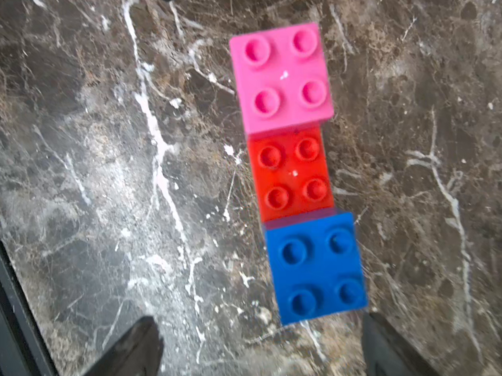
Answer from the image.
The approach depth from the fingertips to the red block at (296, 171) is about 39 millimeters.
In the eye-in-hand camera, the up/down gap between the gripper's aim and the red block at (296, 171) is 40 millimeters up.
To line the gripper up with the red block at (296, 171), it needs to move 15 millimeters to the right.
